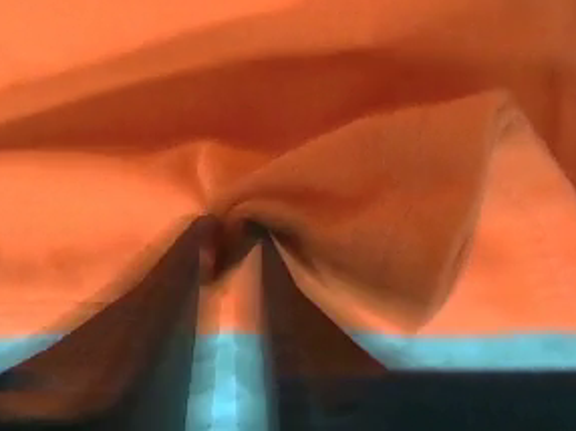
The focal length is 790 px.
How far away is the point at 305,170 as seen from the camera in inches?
6.43

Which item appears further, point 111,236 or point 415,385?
point 111,236

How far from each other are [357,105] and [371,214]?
1.57 inches

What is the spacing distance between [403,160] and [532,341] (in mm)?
97

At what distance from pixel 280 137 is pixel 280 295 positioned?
98 mm

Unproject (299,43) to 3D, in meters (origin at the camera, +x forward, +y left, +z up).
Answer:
(0.178, -0.002, 0.039)

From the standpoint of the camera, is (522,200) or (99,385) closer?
(99,385)

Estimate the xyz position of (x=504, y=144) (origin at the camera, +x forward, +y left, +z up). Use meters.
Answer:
(0.171, -0.046, 0.016)

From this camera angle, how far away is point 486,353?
0.239 m

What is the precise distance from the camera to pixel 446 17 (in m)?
0.168

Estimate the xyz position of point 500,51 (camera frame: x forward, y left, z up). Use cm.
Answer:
(17.1, -4.6, 3.6)

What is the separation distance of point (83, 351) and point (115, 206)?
0.436 feet

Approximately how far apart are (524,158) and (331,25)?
5.1 centimetres

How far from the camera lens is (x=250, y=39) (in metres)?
0.181

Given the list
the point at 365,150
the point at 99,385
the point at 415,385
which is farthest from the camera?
the point at 365,150

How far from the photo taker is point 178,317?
0.098m

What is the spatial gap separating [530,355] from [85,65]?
149 millimetres

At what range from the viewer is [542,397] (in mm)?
35

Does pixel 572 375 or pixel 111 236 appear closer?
pixel 572 375

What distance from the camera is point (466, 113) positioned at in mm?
158

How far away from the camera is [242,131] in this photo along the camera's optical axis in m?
0.198

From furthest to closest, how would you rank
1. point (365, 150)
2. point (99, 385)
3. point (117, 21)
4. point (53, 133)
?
point (53, 133) > point (117, 21) > point (365, 150) > point (99, 385)

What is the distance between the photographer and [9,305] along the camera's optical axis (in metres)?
0.253
